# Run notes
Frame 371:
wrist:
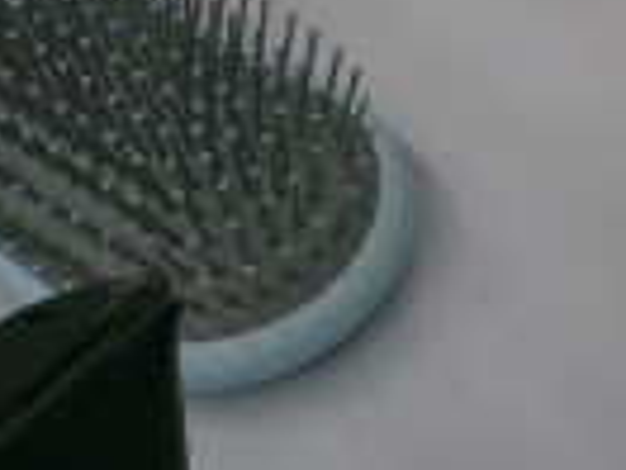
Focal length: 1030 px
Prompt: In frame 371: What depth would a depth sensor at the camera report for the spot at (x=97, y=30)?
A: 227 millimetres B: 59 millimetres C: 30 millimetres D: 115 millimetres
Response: A

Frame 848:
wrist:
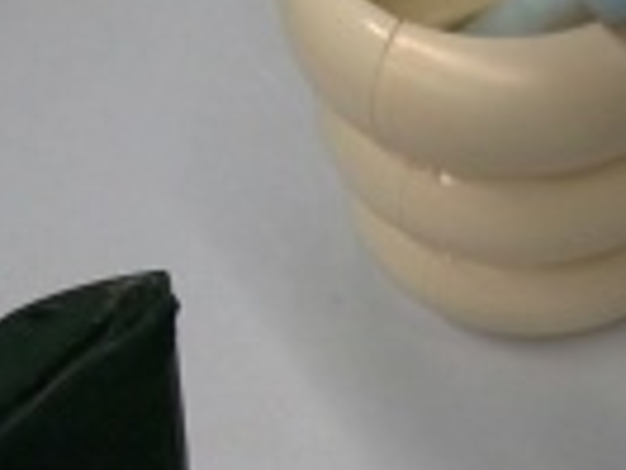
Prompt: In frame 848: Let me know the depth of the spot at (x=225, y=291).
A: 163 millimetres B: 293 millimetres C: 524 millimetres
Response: B

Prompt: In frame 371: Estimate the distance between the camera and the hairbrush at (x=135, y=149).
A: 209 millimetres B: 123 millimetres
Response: A

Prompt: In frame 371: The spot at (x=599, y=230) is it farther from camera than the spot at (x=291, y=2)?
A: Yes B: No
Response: B

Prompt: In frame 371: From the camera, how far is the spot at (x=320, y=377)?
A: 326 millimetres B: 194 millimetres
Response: B

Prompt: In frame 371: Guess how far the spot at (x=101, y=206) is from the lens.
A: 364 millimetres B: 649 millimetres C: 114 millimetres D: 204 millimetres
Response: D

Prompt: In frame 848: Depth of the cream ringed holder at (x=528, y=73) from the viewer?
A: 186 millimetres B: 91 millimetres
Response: A

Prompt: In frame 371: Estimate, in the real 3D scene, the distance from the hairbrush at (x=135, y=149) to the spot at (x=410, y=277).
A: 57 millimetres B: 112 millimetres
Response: A

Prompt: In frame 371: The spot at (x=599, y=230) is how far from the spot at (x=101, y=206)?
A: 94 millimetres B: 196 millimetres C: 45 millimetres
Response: A

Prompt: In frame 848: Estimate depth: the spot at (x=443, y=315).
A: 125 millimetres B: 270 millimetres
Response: B

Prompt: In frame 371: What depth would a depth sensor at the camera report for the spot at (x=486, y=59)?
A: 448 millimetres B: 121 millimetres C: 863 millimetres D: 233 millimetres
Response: D

